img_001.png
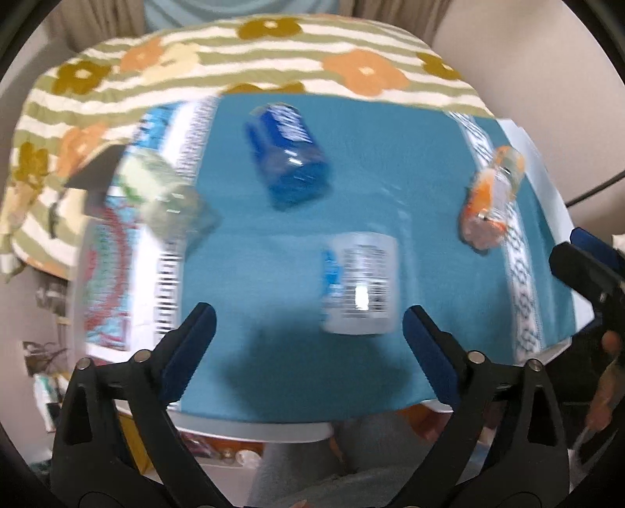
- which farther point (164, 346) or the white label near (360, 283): The white label near (360, 283).
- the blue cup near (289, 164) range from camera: 7.7 inches.
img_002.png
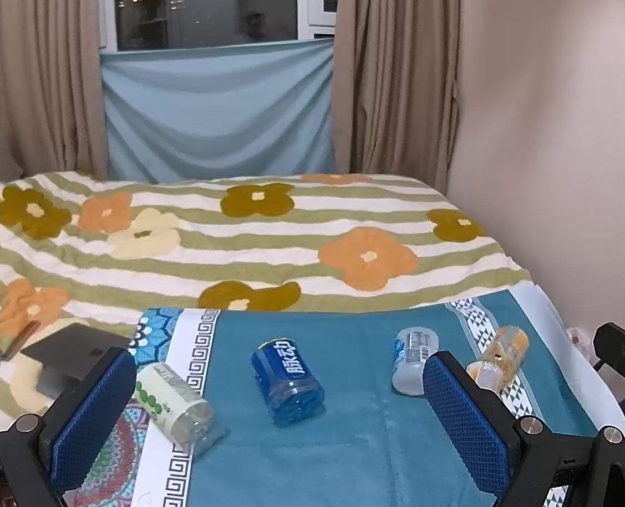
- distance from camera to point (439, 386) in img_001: 2.7 inches.
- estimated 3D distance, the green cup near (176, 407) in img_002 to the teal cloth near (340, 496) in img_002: 7.9 inches.
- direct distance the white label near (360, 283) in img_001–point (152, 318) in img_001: 8.0 inches.
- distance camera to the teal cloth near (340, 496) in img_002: 11.7 inches.
